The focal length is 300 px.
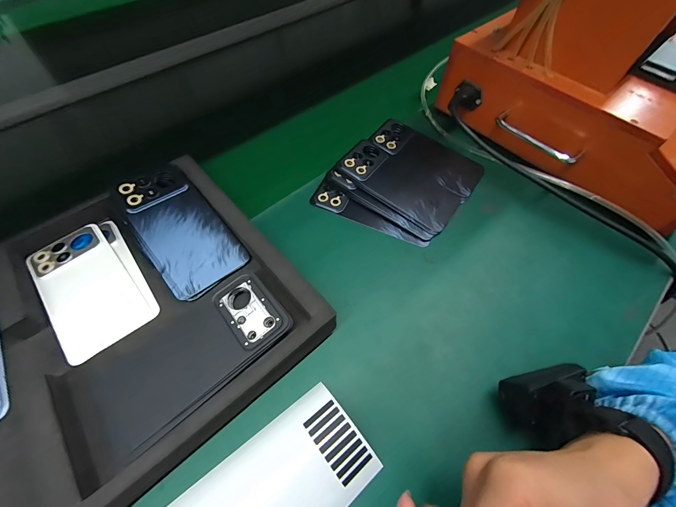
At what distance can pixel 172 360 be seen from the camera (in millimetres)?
266

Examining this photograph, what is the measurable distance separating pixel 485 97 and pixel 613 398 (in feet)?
1.224

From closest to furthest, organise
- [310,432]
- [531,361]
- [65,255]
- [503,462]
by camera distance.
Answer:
[503,462] → [310,432] → [531,361] → [65,255]

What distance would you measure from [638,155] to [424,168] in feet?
0.730

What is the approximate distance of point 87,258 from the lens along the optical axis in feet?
1.082

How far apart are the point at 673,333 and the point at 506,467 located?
1.154 m

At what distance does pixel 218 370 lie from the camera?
25.5cm

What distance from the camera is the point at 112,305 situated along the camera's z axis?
0.984 feet

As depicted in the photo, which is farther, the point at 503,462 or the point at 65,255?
the point at 65,255

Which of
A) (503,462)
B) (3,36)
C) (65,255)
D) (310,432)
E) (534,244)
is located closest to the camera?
(503,462)

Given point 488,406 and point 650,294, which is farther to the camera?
point 650,294

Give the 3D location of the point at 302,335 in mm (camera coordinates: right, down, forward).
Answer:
(-30, 69, 257)

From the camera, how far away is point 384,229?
376 mm

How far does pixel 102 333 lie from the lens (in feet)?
0.926

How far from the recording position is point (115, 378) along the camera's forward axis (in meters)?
0.257

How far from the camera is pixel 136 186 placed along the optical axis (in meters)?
0.331

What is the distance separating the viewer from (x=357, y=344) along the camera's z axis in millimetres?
301

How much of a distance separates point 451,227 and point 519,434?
22.0cm

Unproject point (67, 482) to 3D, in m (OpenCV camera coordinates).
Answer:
(-0.176, 0.149, 0.198)

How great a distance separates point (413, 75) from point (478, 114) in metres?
0.266

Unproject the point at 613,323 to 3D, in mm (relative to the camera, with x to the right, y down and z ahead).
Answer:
(294, 75, 326)

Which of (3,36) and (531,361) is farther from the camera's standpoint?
(3,36)

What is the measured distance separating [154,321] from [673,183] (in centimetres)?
54.1
